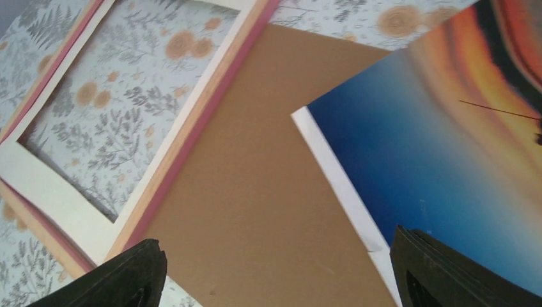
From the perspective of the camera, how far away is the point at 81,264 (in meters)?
0.310

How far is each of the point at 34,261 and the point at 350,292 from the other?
39.5 cm

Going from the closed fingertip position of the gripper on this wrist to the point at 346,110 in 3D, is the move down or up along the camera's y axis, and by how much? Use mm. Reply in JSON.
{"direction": "up", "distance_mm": 77}

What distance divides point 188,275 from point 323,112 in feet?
0.687

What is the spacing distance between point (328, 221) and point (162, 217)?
182 millimetres

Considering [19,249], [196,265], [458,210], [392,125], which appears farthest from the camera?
[19,249]

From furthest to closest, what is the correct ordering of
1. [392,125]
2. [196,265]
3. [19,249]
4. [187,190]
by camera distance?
[19,249] > [187,190] > [196,265] > [392,125]

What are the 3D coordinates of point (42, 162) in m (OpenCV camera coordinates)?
(-0.344, 0.009, 0.407)

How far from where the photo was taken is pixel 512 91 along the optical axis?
225 millimetres

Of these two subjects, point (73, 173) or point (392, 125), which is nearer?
point (392, 125)

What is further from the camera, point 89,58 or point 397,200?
point 89,58

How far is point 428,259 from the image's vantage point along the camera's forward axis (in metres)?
0.076

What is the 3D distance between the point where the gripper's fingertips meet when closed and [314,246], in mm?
158

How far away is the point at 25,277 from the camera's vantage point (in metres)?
0.351

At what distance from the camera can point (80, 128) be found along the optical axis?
40.1cm

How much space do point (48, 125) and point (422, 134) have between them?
1.712ft

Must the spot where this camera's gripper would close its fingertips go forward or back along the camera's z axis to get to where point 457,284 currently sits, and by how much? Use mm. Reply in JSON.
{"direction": "back", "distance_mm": 31}

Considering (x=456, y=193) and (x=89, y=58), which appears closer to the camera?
(x=456, y=193)

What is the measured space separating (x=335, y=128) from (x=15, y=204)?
466mm

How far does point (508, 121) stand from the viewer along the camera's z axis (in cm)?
21.9

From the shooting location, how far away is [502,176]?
0.210 metres

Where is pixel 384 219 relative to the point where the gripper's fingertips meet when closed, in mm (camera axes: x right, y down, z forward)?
(92, 19, 133)

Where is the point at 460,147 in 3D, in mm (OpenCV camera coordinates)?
(155, -7, 224)

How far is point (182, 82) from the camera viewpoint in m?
0.358

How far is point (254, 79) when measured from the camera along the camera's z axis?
317 mm

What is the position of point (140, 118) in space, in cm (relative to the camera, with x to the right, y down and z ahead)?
(-17.6, -5.0, 36.5)

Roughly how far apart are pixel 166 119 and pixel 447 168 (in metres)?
0.311
